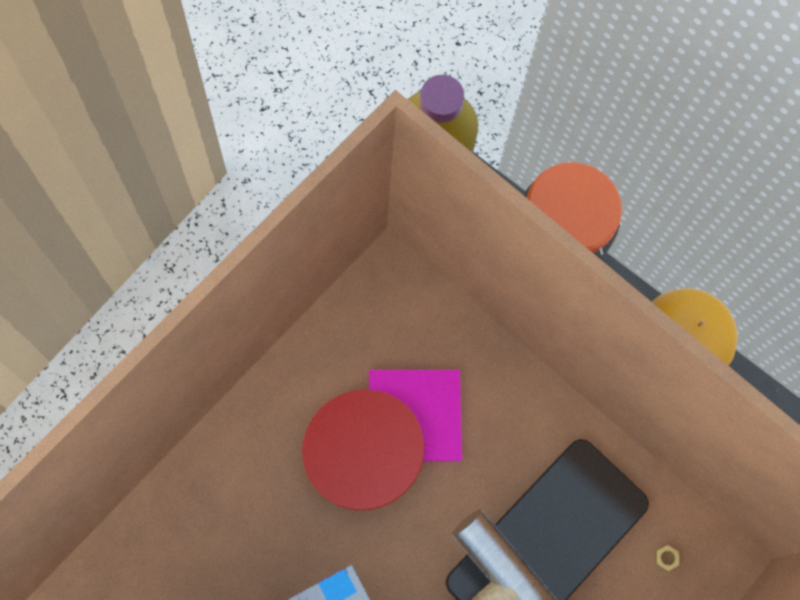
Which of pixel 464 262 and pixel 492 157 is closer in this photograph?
pixel 464 262

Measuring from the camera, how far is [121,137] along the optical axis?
126.3 centimetres

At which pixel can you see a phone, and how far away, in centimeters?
(563, 522), 85.9 centimeters

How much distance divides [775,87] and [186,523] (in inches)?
23.97

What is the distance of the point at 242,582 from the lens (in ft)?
2.776

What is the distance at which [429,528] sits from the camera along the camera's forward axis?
0.862 meters

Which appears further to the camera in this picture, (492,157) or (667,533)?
(492,157)

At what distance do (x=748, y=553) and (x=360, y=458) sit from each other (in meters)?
0.295

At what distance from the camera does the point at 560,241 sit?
2.293 ft

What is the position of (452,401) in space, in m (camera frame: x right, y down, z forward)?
(0.040, 0.077, 0.883)

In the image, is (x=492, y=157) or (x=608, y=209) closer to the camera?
(x=608, y=209)

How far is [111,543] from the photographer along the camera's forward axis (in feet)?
2.790

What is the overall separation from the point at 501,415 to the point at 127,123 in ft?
1.930

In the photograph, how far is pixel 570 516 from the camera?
33.87 inches

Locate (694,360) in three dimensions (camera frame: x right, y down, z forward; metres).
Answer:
(0.173, 0.036, 0.688)

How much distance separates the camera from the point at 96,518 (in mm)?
836

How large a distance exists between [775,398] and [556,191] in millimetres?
251

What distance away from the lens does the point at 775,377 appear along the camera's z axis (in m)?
1.466
